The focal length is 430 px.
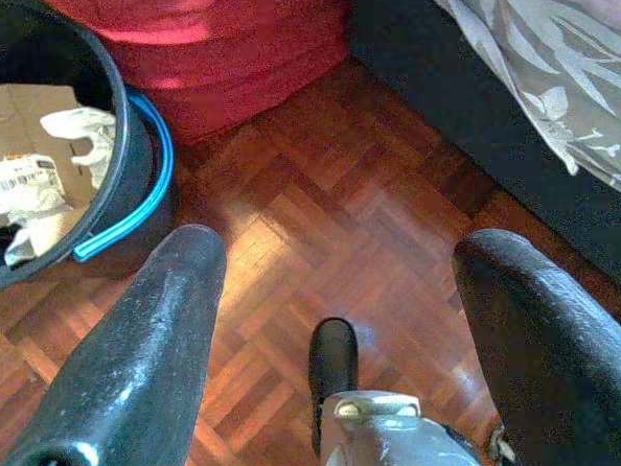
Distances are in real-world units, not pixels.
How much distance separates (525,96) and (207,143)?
18.24 inches

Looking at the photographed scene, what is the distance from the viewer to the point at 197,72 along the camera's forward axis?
0.505m

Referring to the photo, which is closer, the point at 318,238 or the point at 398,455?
the point at 398,455

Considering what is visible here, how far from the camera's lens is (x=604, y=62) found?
356 mm

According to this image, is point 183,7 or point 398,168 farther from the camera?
point 398,168

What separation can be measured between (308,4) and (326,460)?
51.8 cm

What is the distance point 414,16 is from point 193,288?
20.33 inches

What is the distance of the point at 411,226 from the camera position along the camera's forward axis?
667 millimetres

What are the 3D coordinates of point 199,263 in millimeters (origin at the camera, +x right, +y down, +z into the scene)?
(-22, 6, 82)

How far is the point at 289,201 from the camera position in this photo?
0.671m

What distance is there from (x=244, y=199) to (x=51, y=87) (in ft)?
0.985

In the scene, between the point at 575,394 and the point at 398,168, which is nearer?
the point at 575,394

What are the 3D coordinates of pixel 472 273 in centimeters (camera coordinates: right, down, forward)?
(3.6, 0.9, 9.5)

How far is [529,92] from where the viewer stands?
0.438 meters

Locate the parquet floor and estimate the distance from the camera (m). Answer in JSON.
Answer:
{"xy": [318, 216], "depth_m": 0.670}

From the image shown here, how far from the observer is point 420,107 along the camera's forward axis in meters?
0.648

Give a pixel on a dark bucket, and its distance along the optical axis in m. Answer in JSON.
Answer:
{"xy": [130, 205], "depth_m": 0.414}

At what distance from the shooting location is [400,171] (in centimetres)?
67.8

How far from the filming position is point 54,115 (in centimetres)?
43.1
